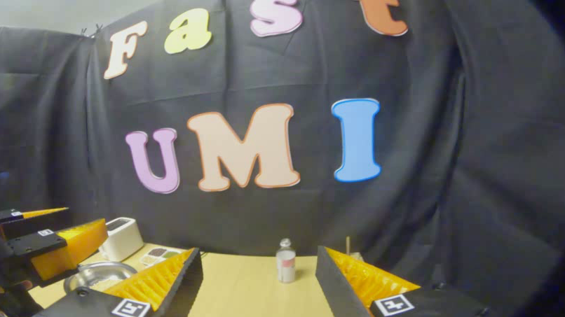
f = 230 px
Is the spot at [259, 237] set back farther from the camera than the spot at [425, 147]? Yep.
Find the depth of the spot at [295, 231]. 784 mm.
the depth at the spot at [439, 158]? 650 mm.
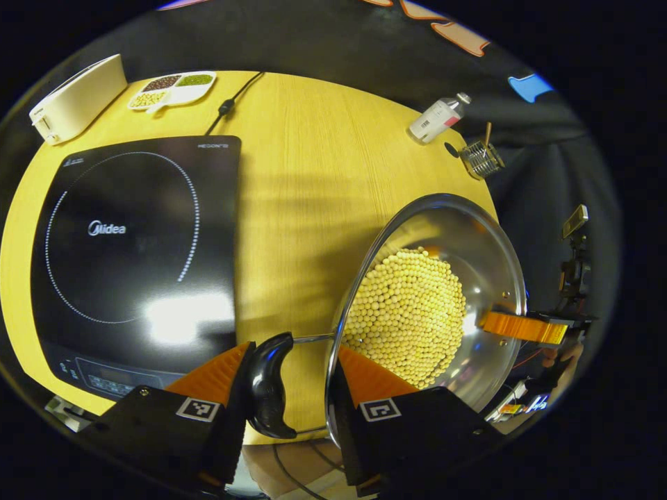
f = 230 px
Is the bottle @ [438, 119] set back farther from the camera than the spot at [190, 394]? Yep.
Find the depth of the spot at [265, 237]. 246 mm.
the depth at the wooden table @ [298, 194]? 276 mm.
